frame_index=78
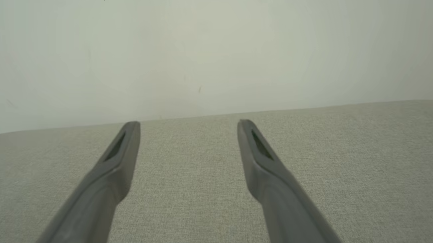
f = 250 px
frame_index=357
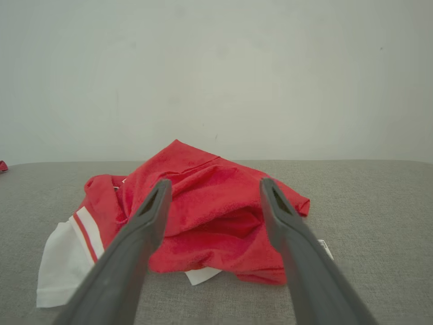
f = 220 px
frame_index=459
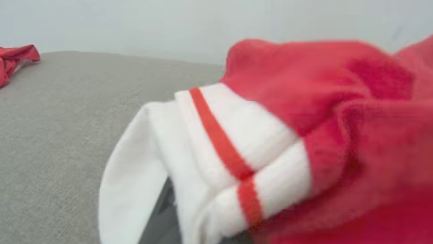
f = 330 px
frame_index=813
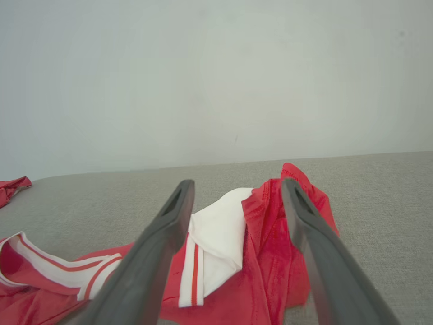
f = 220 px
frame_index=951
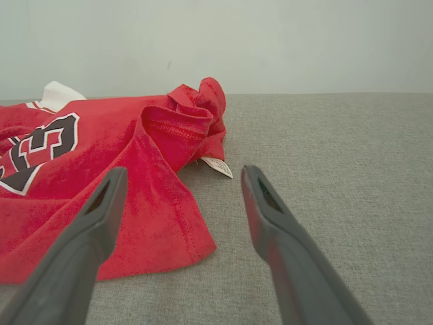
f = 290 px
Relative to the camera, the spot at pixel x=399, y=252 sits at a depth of 19.1 cm.
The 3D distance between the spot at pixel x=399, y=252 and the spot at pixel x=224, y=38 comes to 45.0 cm.
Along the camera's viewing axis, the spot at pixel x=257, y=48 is 53.1 cm out.
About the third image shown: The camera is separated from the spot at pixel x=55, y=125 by 30.4 cm.
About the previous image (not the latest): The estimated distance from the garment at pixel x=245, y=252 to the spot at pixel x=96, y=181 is 41.5 cm.
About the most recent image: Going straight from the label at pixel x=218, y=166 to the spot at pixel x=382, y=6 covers 42.9 cm.
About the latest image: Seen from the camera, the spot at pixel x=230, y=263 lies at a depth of 18.8 cm.
